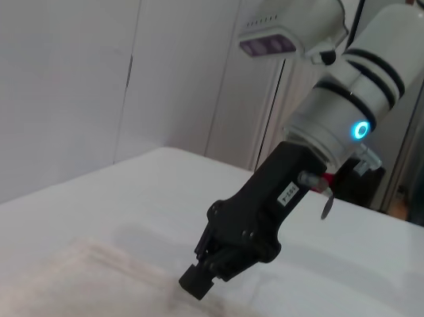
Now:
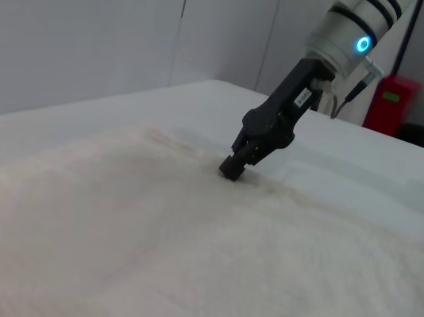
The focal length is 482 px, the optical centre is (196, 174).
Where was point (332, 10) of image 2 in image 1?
[321, 86]
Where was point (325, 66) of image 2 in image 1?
[315, 155]
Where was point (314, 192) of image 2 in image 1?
[303, 300]
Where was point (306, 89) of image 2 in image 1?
[292, 183]
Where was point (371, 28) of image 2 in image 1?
[370, 109]
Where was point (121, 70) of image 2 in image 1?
[54, 145]
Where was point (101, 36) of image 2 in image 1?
[27, 109]
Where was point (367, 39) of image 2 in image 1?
[366, 123]
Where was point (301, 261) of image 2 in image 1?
out of view
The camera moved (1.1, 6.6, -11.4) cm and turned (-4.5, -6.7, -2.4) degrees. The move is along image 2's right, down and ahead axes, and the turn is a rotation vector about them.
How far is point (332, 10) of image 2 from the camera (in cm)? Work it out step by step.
Match in image 1: (321, 86)
Lens distortion: small
With the camera's turn undone = (321, 86) rotated by (4.5, 6.7, 2.4) degrees = (391, 49)
Disparity in x = 391 - 332 = 59 px
Pixels from centre = 391 - 196 = 195 px
Depth = (focal length * move right - pixels from centre * move ahead) / disparity = (482 * 1.1 - 195 * (-11.4)) / 59 = (530.2 - (-2223)) / 59 = 2753.2 / 59 = 46.7 cm
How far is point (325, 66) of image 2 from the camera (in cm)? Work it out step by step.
Match in image 1: (315, 155)
Lens distortion: small
With the camera's turn undone = (315, 155) rotated by (4.5, 6.7, 2.4) degrees = (379, 122)
Disparity in y = 122 - 66 = 56 px
Pixels from centre = 122 - 174 = -52 px
Depth = (focal length * move down - pixels from centre * move ahead) / disparity = (482 * 6.6 - (-52) * (-11.4)) / 56 = (3181.2 - 592.8) / 56 = 2588.4 / 56 = 46.2 cm
